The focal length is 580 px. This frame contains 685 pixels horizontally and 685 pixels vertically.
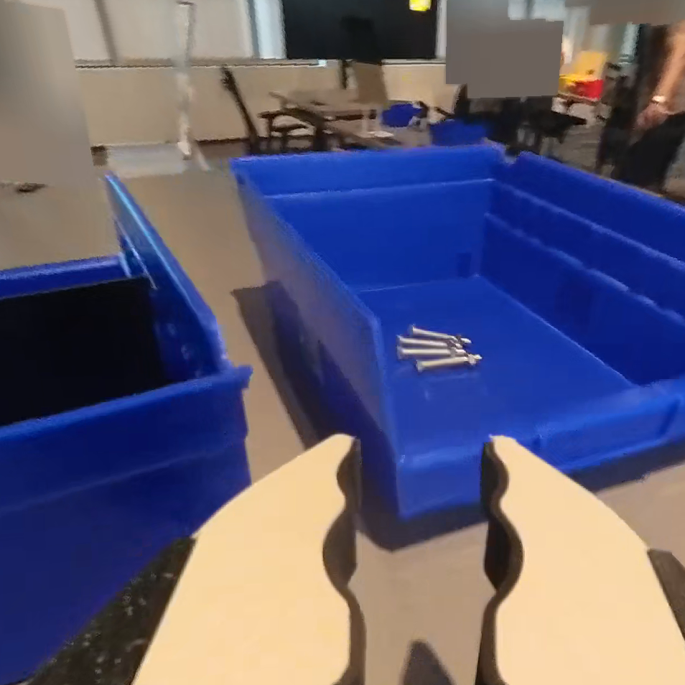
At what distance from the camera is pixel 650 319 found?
0.333 metres

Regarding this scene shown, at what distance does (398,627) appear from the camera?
0.200 m

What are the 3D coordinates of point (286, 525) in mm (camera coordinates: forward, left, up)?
(92, 9, -30)

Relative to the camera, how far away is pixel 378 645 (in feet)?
0.636

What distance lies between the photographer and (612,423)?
0.237 meters

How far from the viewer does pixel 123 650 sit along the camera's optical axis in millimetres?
70

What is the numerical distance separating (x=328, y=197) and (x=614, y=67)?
4.391m

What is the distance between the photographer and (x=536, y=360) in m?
0.380

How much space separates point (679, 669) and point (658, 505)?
22.5 cm

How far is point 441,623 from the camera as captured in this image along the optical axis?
0.657 feet

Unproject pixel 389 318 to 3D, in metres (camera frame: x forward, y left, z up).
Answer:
(0.448, -0.037, 0.014)

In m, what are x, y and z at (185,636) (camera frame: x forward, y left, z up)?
(0.071, 0.020, -0.038)

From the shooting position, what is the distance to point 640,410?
24.0 centimetres

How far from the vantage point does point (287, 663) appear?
0.217 ft
